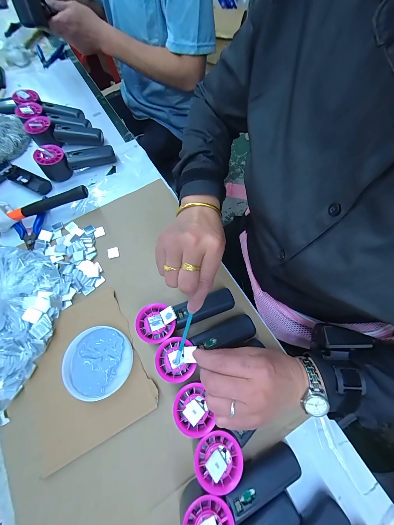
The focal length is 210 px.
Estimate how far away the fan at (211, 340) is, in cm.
30.7
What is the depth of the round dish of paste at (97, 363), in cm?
32.6
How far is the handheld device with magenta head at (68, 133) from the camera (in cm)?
49.7
